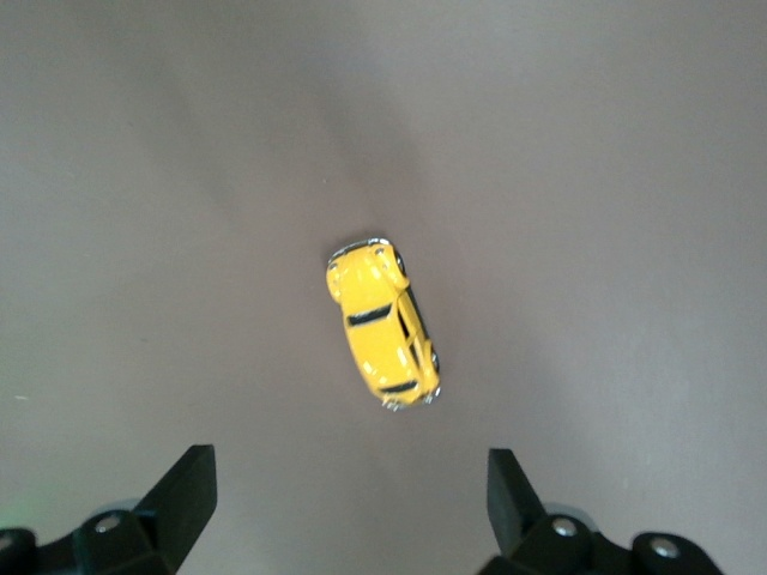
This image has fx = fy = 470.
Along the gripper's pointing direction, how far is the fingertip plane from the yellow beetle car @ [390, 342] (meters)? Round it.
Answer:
The yellow beetle car @ [390, 342] is 0.11 meters ahead.
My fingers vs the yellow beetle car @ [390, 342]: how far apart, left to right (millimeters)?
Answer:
Estimate: 14 millimeters to the right.
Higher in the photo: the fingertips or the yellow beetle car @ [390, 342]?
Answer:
The yellow beetle car @ [390, 342] is higher in the photo.
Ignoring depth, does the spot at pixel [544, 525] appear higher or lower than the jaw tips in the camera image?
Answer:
In the camera image, the spot at pixel [544, 525] appears lower than the jaw tips.
